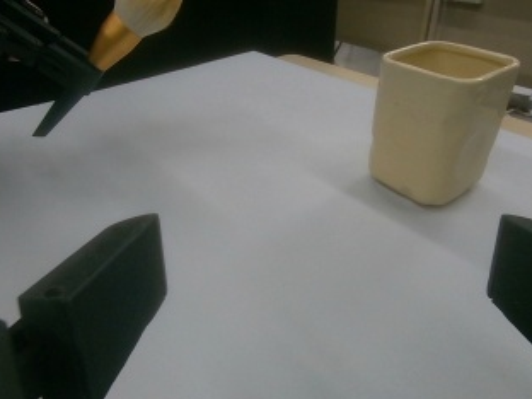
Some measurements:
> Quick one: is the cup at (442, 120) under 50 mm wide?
No.
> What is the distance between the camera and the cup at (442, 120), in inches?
Approximately 10.1 in.
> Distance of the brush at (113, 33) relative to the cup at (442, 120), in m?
Best guess: 0.263 m.
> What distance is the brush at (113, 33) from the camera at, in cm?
Depth: 29.6 cm.
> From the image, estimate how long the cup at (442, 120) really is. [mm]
Around 136 mm, longest side.
